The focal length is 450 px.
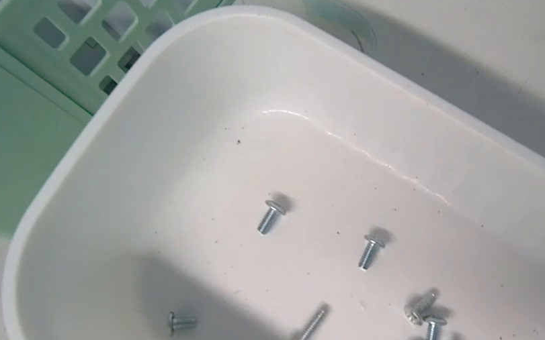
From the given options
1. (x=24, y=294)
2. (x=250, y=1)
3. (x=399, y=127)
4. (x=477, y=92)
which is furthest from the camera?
(x=250, y=1)

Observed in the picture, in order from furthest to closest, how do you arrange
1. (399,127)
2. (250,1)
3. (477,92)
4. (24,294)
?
1. (250,1)
2. (477,92)
3. (399,127)
4. (24,294)

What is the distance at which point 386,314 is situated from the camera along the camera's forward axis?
222 millimetres

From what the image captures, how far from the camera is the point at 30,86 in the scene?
22.3 cm

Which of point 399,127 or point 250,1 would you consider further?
point 250,1

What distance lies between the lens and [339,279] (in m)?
0.23

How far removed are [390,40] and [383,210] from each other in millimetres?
100

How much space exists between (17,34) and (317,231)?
14.7 cm

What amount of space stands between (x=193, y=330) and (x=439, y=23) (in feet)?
0.71

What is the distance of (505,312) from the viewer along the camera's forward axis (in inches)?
8.17

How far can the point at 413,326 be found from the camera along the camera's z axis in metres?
0.22

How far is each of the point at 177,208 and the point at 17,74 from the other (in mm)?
90

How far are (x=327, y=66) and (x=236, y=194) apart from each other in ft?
0.27

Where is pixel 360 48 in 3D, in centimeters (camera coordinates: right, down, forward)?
(5.5, -6.7, 27.5)

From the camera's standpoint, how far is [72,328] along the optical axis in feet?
0.72

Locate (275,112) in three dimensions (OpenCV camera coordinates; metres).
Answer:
(0.005, -0.030, 0.270)

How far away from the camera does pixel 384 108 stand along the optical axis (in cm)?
22.0

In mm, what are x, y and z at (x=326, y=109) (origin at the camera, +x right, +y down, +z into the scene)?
(32, -31, 256)

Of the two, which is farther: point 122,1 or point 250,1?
point 250,1

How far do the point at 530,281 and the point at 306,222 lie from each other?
0.402 feet

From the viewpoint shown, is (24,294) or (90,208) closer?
(24,294)

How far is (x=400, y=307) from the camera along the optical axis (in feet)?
0.72

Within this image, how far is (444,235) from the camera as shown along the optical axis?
0.23 m
